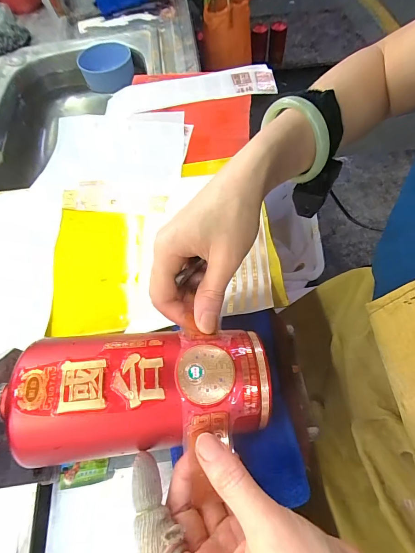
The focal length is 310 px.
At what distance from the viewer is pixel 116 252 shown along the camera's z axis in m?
0.410

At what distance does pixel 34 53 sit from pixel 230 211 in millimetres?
765

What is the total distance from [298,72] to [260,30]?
32.5cm

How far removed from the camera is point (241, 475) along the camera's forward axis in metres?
0.183

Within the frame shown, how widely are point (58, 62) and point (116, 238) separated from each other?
21.72 inches

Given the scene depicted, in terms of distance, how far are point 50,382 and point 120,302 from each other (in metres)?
0.181

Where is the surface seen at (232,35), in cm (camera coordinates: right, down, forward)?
(7.7, -74.0, 95.8)

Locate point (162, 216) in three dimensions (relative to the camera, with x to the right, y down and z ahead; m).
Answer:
(-0.060, -0.081, 0.427)

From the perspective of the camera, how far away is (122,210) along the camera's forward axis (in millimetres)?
440

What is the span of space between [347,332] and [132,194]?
0.339 metres

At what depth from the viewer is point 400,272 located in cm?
24.1

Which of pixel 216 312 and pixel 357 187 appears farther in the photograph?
pixel 357 187

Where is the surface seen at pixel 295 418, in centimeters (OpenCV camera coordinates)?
(7.5, 12.0, 26.5)

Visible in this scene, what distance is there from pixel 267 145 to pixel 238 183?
0.040 metres

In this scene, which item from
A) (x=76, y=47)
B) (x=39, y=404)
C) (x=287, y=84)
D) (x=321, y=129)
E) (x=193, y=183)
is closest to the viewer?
(x=39, y=404)

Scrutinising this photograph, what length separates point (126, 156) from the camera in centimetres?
49.3

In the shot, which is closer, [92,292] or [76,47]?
[92,292]

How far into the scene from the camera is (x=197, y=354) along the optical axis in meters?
0.218

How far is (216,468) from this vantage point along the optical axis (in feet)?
0.620

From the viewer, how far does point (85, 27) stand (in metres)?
0.760

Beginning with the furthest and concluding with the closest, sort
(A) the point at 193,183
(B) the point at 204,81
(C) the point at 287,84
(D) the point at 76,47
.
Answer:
1. (C) the point at 287,84
2. (D) the point at 76,47
3. (B) the point at 204,81
4. (A) the point at 193,183

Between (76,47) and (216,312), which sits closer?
(216,312)

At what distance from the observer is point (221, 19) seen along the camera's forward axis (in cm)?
88.1
